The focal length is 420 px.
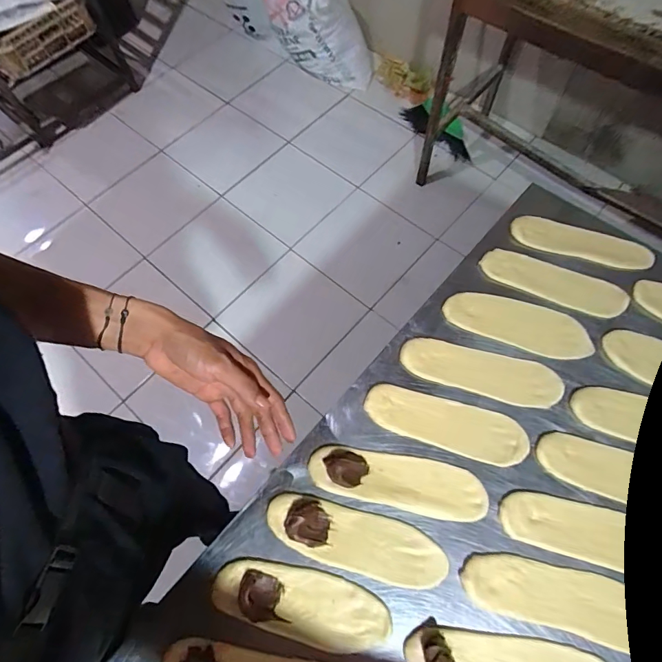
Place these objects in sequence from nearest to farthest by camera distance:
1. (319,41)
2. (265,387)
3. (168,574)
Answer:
(265,387), (168,574), (319,41)

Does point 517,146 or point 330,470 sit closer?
point 330,470

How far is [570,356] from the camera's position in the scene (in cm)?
58.1

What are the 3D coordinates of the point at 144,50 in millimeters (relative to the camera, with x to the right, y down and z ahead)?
(-1028, -1548, 2345)

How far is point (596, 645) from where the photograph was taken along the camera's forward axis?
0.44 metres

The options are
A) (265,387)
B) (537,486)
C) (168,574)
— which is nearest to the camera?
(265,387)

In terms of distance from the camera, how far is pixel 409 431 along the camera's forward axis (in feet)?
1.77

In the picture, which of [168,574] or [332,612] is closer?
[332,612]

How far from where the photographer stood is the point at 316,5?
186.1cm

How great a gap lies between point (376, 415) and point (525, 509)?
0.663ft

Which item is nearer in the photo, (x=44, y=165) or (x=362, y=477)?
(x=362, y=477)

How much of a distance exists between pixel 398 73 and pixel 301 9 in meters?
0.66

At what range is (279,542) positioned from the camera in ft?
1.61

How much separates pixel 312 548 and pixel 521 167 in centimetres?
181.9

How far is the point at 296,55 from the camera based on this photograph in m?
2.08

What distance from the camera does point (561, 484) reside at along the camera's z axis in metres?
0.51

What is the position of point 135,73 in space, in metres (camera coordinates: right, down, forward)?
(-0.972, -1.276, 2.109)

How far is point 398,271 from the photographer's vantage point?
1.63 m

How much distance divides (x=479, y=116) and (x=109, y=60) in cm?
178.6

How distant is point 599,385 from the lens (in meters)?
0.56

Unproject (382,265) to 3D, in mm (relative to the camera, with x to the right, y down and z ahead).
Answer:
(201, -257, 1662)

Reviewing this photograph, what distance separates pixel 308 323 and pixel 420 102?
1230 millimetres

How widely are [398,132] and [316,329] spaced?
1.08 meters
